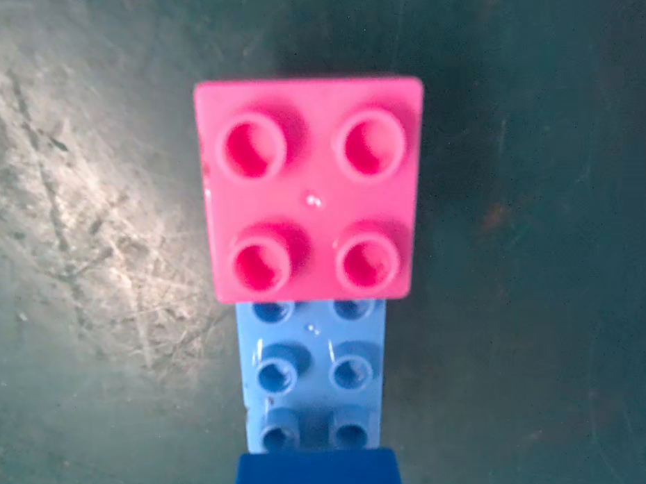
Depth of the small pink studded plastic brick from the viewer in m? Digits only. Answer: 0.066
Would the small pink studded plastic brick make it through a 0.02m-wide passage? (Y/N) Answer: N
